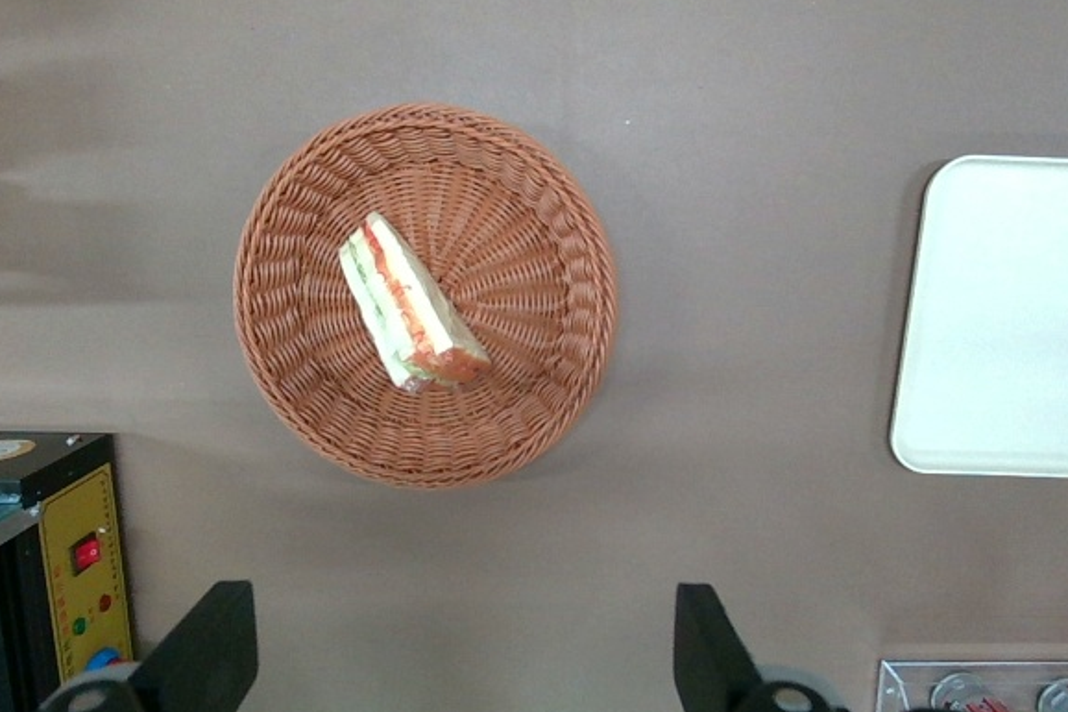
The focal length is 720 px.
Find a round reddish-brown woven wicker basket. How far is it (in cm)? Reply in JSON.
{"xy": [538, 191], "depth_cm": 54.9}
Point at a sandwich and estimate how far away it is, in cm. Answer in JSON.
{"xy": [409, 304], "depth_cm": 50.1}
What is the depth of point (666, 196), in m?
0.58
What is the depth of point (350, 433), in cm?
58.7
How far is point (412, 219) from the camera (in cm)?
57.2
